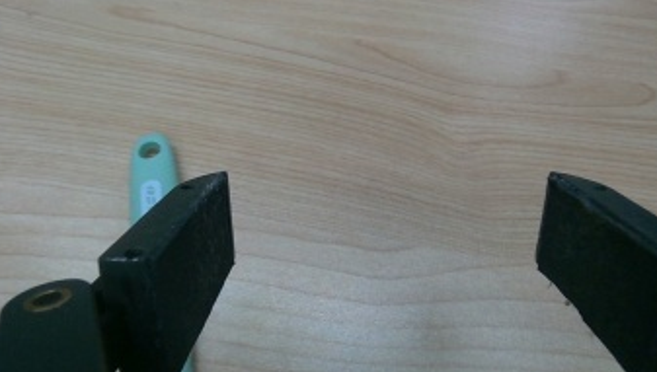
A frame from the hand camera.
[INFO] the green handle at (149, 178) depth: 6.1 in
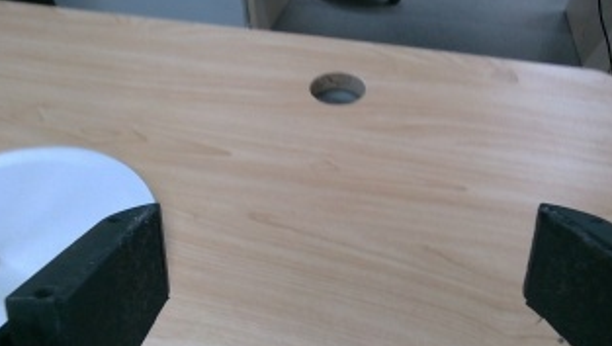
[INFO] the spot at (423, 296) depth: 9.4 in
